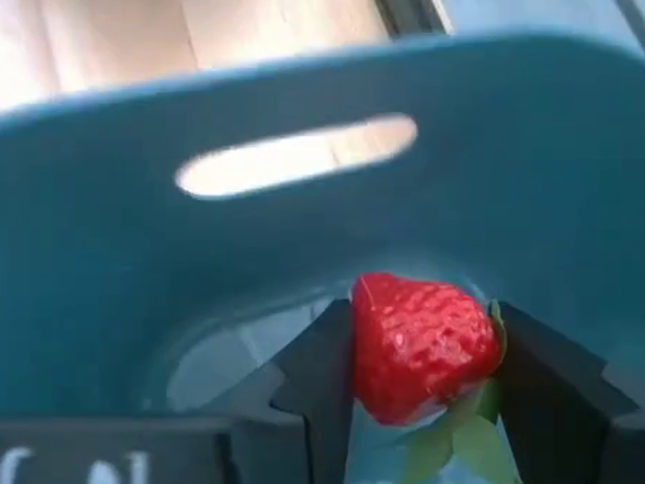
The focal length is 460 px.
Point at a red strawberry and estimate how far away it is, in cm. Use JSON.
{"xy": [425, 339], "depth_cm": 8.7}
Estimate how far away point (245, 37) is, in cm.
22.7
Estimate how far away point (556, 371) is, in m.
0.07
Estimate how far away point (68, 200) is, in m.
0.09
